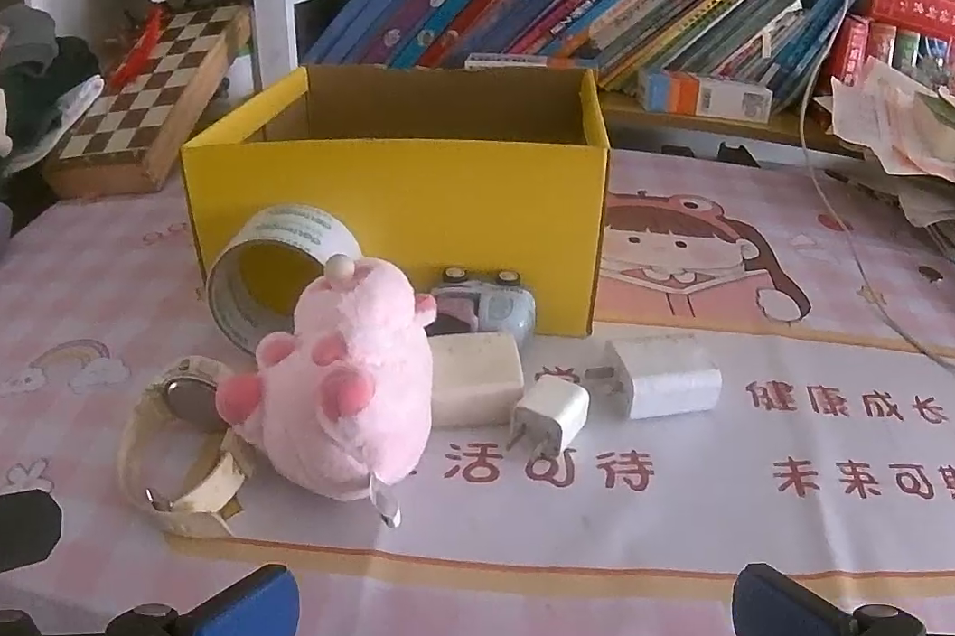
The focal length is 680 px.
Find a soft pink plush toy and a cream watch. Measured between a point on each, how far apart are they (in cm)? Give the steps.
Soft pink plush toy: at (336, 401), depth ≈ 24.7 cm
Cream watch: at (181, 393), depth ≈ 30.2 cm
Offset across the image ≈ 9.6 cm
Depth offset = 30.2 − 24.7 = 5.5 cm
Distance = √(offset across the image² + depth offset²) = √(9.6² + 5.5²) = 11.1 cm
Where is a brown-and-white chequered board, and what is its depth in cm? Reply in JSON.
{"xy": [120, 128], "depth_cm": 55.8}
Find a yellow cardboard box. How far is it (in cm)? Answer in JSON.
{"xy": [442, 169], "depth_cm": 33.2}
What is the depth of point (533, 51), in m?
0.696
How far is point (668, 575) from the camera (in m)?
0.272
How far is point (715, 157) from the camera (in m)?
0.715
